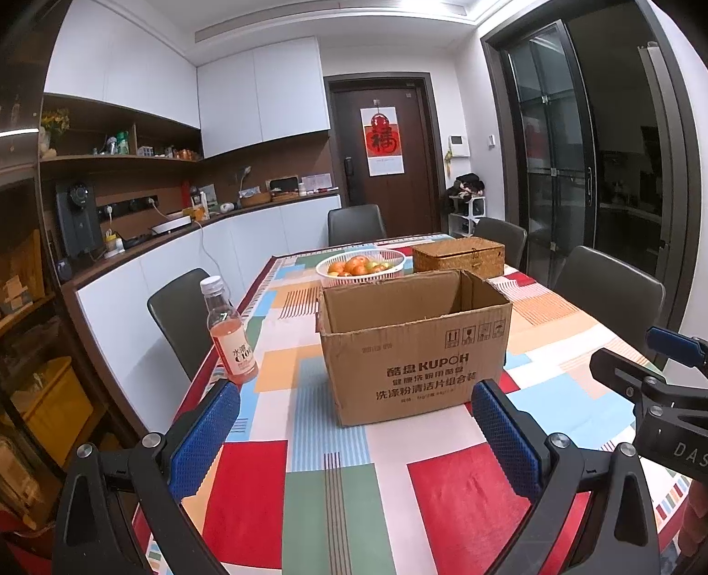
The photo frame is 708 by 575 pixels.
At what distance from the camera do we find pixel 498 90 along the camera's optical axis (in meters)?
1.521

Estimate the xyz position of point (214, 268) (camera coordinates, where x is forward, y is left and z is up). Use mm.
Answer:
(1687, 916, 133)

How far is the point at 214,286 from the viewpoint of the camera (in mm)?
418

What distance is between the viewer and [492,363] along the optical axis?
329 mm

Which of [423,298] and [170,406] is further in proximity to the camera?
[170,406]

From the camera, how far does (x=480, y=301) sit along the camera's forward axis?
1.292ft

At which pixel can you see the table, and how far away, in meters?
[450, 494], 0.232 meters

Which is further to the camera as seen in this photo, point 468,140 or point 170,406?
point 468,140

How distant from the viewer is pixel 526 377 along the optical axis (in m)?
0.374

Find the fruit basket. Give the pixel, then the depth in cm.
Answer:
(361,267), 73.0 cm

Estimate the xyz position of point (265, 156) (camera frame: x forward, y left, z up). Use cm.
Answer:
(215.7, 75.4, 113.1)

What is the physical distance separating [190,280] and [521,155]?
7.210 ft

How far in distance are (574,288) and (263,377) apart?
83.7 cm

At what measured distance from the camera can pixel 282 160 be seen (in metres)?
2.189

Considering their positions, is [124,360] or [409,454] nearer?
[409,454]

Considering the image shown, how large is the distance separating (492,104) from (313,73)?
1.388 m

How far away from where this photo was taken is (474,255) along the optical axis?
723 millimetres

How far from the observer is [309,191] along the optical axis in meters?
2.252

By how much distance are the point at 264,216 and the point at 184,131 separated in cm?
98.6
